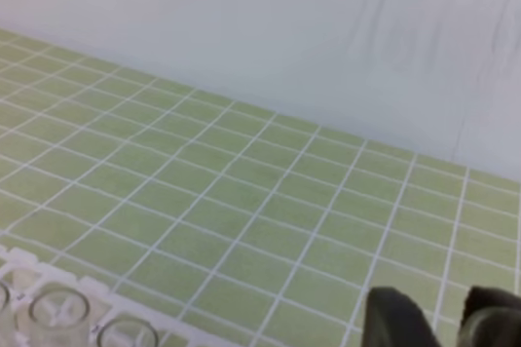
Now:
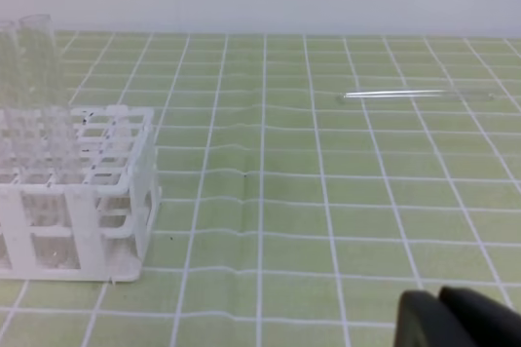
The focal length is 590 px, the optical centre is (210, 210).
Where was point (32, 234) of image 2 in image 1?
out of view
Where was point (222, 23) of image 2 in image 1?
[516, 170]
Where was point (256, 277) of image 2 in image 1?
out of view
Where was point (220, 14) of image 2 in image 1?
[518, 158]
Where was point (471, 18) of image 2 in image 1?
out of view
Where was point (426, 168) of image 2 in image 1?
out of view
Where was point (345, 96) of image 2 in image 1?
out of view
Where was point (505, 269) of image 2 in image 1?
out of view
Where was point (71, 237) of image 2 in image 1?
out of view
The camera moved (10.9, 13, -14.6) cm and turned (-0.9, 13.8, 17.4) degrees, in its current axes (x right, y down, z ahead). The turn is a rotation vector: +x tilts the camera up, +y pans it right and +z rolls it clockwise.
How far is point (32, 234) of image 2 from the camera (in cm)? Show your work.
Same point in image 1: out of view, so can't triangulate
Estimated depth ~ 34.3 cm
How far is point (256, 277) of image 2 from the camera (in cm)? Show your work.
Same point in image 1: out of view, so can't triangulate
Estimated depth ~ 36.2 cm
